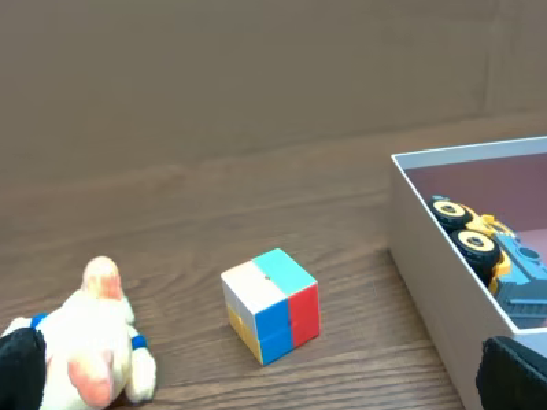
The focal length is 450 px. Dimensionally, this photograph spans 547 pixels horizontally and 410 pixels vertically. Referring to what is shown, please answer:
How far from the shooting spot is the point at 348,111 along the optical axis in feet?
1.994

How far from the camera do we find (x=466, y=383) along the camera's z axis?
0.253m

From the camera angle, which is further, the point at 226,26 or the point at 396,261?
the point at 226,26

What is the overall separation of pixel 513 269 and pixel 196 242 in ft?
0.892

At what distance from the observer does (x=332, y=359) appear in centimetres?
29.9

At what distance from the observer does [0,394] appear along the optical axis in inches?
3.12

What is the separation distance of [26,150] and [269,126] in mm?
318

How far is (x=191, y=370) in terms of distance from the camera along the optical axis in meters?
0.302

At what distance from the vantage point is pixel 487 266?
0.919 feet

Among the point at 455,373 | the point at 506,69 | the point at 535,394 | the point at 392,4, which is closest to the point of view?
the point at 535,394

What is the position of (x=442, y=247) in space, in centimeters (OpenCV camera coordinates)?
(9.9, 2.5, 26.4)

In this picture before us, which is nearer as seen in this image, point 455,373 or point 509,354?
point 509,354

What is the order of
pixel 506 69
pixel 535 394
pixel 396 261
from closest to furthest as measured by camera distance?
pixel 535 394
pixel 396 261
pixel 506 69

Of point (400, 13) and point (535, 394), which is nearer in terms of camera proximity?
point (535, 394)

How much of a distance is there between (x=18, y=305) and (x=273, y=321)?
23.8 cm

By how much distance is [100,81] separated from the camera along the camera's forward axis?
1.765 ft

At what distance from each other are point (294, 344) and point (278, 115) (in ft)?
1.184

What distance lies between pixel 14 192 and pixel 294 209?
0.374 m

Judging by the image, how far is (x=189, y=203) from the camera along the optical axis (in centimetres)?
50.0

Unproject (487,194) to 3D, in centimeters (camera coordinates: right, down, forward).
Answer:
(18.0, -0.9, 37.7)

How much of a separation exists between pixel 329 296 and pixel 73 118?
404 mm

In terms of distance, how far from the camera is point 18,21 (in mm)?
491

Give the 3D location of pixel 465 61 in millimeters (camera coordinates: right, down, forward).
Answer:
(259, -194, 597)
